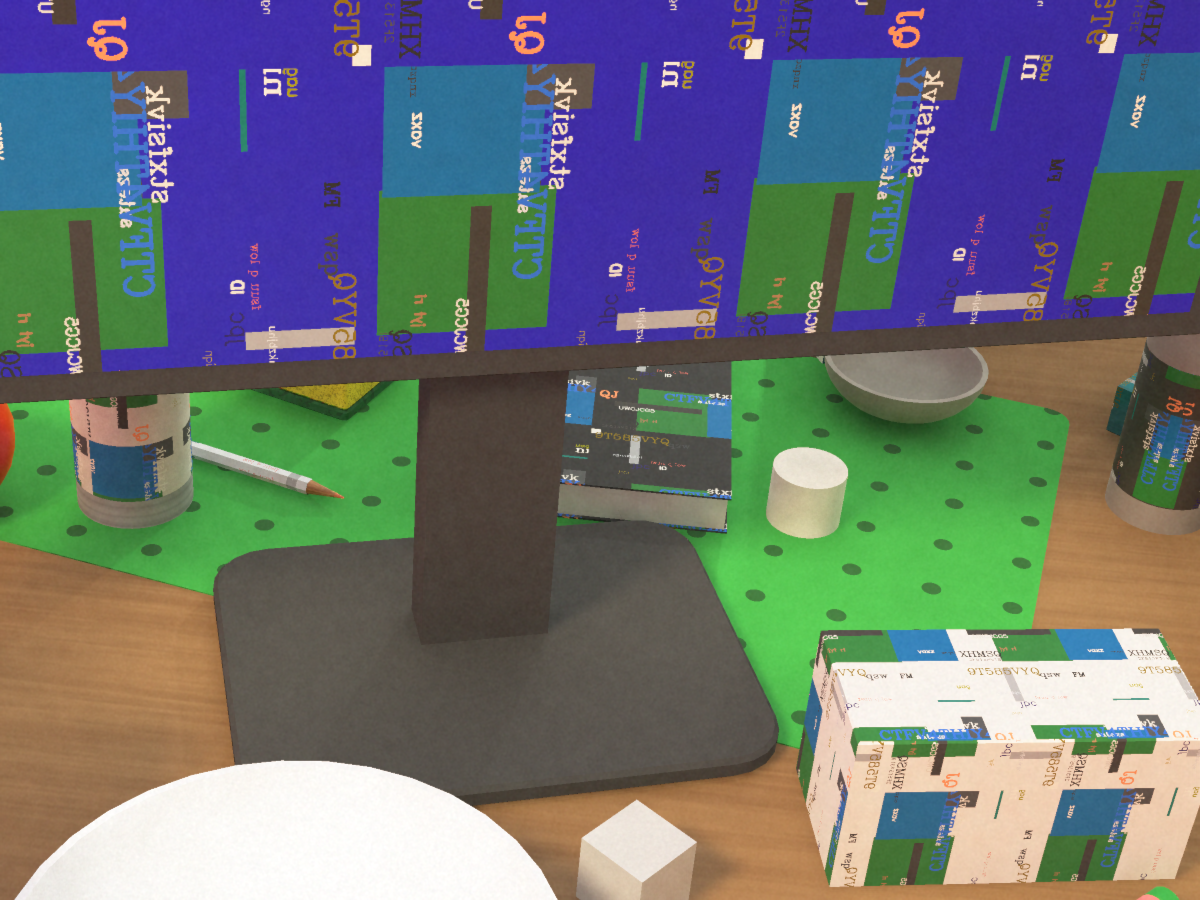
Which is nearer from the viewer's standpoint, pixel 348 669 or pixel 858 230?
pixel 858 230

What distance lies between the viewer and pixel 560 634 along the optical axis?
81.7cm

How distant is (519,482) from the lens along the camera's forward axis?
0.77 m

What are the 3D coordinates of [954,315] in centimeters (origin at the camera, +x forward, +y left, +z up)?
(76.4, -14.3, 5.4)

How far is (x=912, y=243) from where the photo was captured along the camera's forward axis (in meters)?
0.74

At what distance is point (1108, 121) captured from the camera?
2.400 ft

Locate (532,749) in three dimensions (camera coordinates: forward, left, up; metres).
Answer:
(0.754, 0.027, -0.119)

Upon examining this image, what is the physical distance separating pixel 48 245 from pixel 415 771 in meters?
0.24

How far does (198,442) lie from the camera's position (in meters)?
0.94

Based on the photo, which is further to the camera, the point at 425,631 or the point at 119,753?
the point at 425,631

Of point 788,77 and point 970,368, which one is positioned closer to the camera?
point 788,77

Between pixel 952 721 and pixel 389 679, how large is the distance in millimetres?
234

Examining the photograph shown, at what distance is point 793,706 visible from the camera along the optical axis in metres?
0.80

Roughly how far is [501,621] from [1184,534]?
35.8 centimetres

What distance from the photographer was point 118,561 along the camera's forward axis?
2.795 feet

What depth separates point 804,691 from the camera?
81.3 centimetres

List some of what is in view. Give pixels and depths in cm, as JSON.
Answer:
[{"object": "monitor", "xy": [543, 259], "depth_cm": 70.4}, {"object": "cylinder", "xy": [806, 492], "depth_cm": 89.6}]

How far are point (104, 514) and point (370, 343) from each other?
0.748 feet
